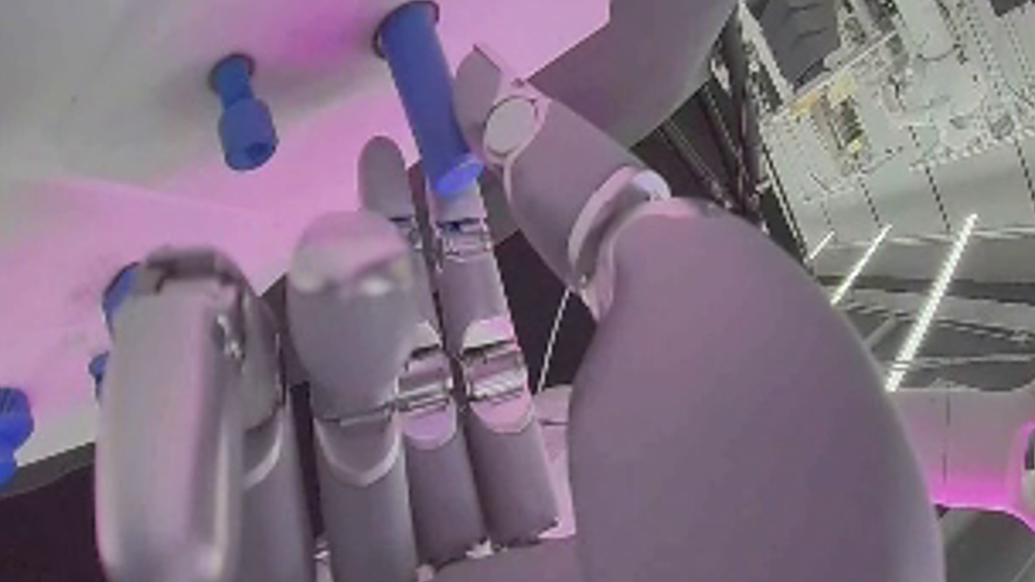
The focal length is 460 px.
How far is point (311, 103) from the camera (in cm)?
12.9
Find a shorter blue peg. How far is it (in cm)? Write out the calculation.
Pixel: (240, 107)
Endpoints: (228, 55), (256, 168)
Span in pixels = sqrt((256 - 228)^2 + (168 - 55)^2) = 116 px
Actual span ≈ 2.4 cm
Depth = focal length * actual span / span in pixels = 460 * 2.4 / 116 = 9.5 cm
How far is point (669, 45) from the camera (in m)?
0.348
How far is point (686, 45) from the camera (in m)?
0.379
